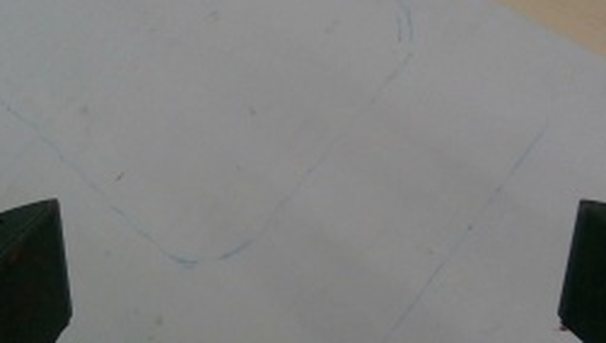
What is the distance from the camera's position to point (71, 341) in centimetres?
23.0

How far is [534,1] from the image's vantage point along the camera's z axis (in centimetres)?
28.9

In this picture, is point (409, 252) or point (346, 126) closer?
point (409, 252)

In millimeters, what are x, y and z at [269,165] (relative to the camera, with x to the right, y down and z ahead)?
(-17, -3, 253)

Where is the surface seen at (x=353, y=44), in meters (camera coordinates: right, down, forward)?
(0.026, -0.065, 0.274)

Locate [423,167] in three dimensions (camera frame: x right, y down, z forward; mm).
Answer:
(54, -1, 244)

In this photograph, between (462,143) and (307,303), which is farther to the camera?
(462,143)

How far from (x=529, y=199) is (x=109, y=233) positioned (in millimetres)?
193

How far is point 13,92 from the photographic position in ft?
0.950

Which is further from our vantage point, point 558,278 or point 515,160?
point 515,160

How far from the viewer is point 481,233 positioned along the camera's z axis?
0.751 feet

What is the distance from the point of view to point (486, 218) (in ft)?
0.759

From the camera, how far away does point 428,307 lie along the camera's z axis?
219 mm

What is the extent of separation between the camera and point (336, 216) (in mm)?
239

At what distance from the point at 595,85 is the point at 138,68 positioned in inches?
8.93

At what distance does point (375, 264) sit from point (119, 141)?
0.144m

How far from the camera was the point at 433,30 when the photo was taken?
27.3cm

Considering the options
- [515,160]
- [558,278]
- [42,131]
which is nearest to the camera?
[558,278]

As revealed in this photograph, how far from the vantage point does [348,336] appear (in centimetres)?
21.8

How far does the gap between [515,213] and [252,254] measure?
115 millimetres

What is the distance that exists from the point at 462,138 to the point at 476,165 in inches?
0.57

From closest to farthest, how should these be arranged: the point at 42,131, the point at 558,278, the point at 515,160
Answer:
the point at 558,278
the point at 515,160
the point at 42,131

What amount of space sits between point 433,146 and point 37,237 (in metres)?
0.196
